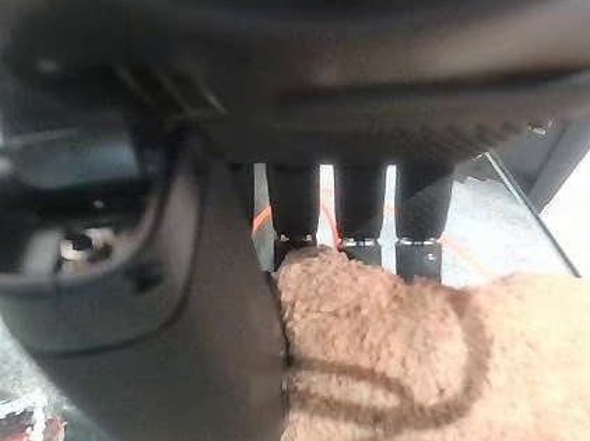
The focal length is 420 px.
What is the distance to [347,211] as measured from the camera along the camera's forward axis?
12.8 cm

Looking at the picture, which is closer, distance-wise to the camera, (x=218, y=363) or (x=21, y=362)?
(x=218, y=363)

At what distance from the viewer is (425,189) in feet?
0.36

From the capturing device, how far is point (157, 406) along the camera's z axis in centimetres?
7.3

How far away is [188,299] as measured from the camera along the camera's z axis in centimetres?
6.3

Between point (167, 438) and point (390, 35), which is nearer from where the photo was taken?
point (390, 35)

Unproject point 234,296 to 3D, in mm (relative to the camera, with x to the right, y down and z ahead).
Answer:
(-11, 14, 74)

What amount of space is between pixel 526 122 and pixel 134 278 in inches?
2.23

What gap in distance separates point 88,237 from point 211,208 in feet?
0.06

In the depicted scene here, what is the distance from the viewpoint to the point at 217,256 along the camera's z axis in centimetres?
6.8

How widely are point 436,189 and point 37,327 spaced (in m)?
0.09

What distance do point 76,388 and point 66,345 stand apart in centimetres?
1.2

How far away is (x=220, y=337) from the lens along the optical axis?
0.07 m

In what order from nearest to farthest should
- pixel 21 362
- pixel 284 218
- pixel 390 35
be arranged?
pixel 390 35 → pixel 284 218 → pixel 21 362

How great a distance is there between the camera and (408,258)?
0.379 ft

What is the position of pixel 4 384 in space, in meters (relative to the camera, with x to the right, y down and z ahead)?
(-0.126, 0.072, 0.186)

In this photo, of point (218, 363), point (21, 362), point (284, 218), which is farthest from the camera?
point (21, 362)

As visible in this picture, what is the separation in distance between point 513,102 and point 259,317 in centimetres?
5.8

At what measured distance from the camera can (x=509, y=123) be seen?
0.188ft

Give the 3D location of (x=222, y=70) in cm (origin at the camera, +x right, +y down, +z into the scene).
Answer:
(-0.8, -1.8, 5.3)

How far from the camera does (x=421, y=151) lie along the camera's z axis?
0.233ft

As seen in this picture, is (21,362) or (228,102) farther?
(21,362)

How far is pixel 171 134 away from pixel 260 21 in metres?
0.02
